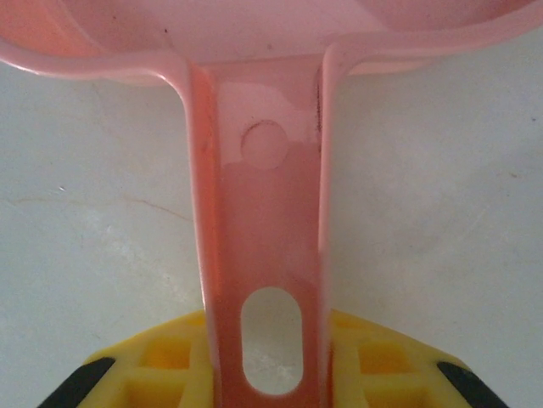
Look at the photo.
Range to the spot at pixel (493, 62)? 85 millimetres or so.
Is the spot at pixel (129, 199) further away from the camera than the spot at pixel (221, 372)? Yep.
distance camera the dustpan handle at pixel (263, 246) That's 74 millimetres.
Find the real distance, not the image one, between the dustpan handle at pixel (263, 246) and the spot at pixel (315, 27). About 60 millimetres apart.
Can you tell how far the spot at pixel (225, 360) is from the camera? 78 millimetres.
